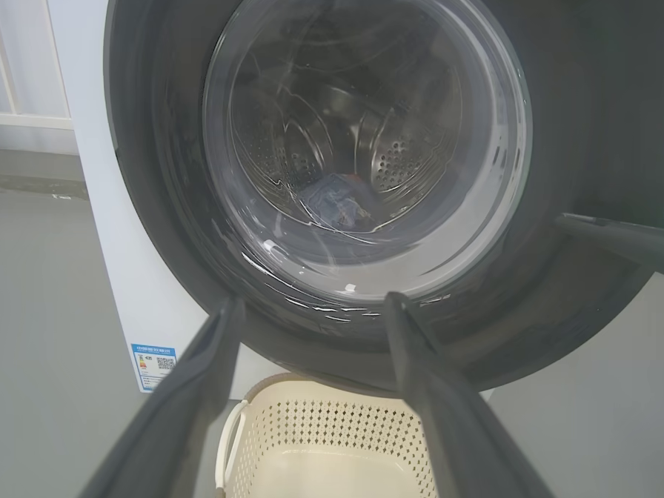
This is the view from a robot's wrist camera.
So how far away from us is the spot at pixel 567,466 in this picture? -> The camera is 0.562 metres from the spot at pixel 567,466.
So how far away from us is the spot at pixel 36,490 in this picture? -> The camera is 0.436 metres from the spot at pixel 36,490.
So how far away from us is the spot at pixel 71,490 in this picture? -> The camera is 0.441 metres from the spot at pixel 71,490.
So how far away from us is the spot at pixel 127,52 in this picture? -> The camera is 0.289 metres from the spot at pixel 127,52.
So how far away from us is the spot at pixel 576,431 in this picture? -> The camera is 0.618 metres from the spot at pixel 576,431.
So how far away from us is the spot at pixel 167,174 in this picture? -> The camera is 0.356 metres from the spot at pixel 167,174.
